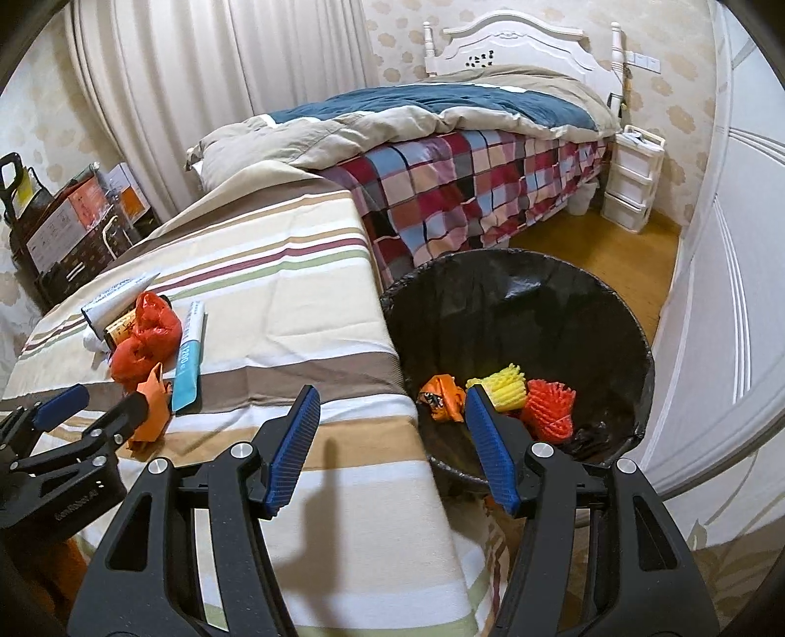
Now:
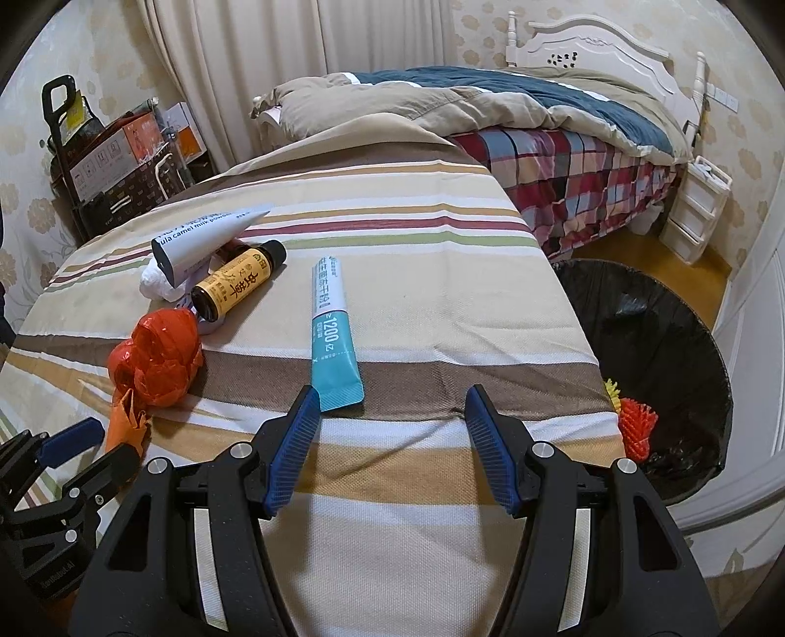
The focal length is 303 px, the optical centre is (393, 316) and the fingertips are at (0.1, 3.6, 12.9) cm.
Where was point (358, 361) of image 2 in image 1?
[200, 374]
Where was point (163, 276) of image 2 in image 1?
[94, 333]
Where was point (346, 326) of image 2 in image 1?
[196, 350]
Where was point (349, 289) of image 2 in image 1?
[208, 322]
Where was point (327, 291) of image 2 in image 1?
[188, 327]
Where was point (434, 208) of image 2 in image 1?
[284, 242]
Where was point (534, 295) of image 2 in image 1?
[336, 301]
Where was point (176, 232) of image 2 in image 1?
[97, 300]
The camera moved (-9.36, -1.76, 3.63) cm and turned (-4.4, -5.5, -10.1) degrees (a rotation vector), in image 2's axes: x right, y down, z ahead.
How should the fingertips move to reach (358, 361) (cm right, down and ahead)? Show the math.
In image 1: (200, 374)
Lens distortion: too large to triangulate
Depth ≈ 14.0 cm
Right of the camera = (x - centre x) * depth / focal length = (358 - 393) * 14.0 / 303 = -1.6 cm
Down from the camera = (y - centre y) * depth / focal length = (361 - 316) * 14.0 / 303 = 2.1 cm
From the fingertips = (right, down, depth) - fingertips = (-1.6, 2.1, 14.0) - (0.1, 3.6, 12.9) = (-1.7, -1.5, 1.1) cm
Between the fingers? maybe
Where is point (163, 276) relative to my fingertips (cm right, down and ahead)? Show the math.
In image 1: (94, 333)
Lens distortion: too large to triangulate
Depth ≈ 17.0 cm
Right of the camera ≈ -16.6 cm
Down from the camera ≈ -2.9 cm
From the fingertips = (right, down, depth) - fingertips = (-16.6, -2.9, 17.0) - (0.1, 3.6, 12.9) = (-16.7, -6.5, 4.1) cm
Between the fingers? no
